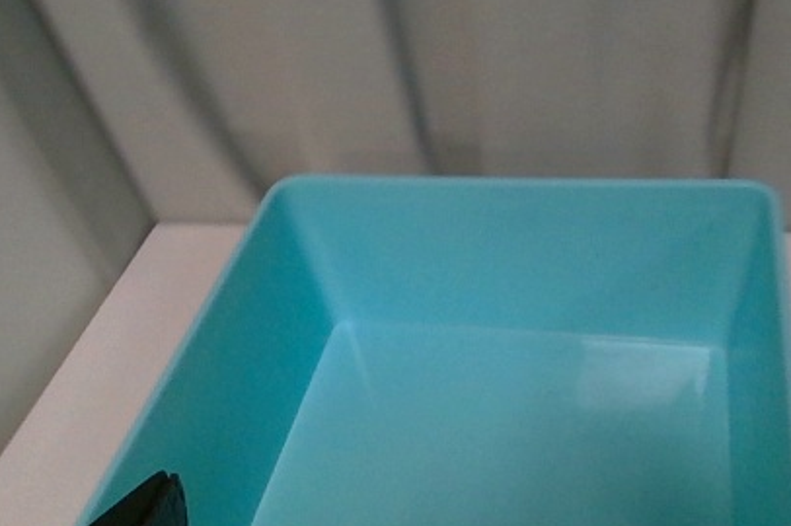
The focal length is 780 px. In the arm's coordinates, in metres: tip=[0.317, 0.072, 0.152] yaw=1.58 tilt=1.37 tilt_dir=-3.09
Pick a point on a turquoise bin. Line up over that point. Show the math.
Turquoise bin: pixel (476, 421)
Spot straight below the gripper: below the picture
Offset right in the picture ≈ -0.011 m
Offset up in the picture ≈ 0.198 m
Picture right, in the arm's axes = (cos(yaw), sin(yaw)) = (cos(1.58), sin(1.58)) = (-0.009, 1.000)
Picture up, in the arm's axes = (-sin(yaw), cos(yaw)) = (-1.000, -0.009)
Move = offset right * picture right + offset up * picture up = -0.011 * (-0.009, 1.000) + 0.198 * (-1.000, -0.009) = (-0.198, -0.013) m
New position = tip + move = (0.317, 0.072) + (-0.198, -0.013) = (0.119, 0.059) m
Length of the move = sqrt((-0.198)^2 + (-0.013)^2) = 0.198 m
Lined up before moving (within 0.02 m)? 0.198 >= 0.02, so no
